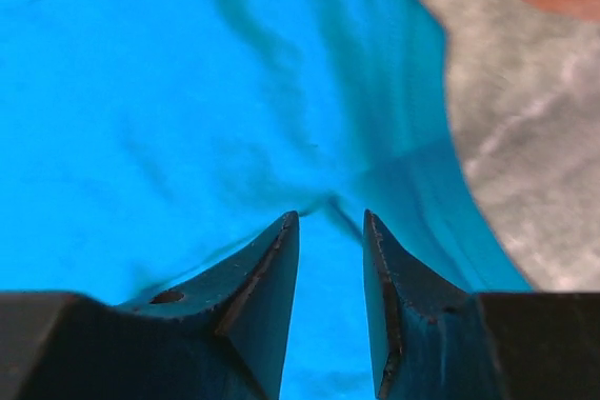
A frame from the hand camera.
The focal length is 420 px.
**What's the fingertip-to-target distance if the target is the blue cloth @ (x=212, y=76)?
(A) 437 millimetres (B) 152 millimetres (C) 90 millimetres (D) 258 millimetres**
(C) 90 millimetres

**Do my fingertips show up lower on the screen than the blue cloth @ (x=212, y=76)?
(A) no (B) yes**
(B) yes

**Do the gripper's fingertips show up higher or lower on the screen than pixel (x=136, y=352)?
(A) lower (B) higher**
(B) higher

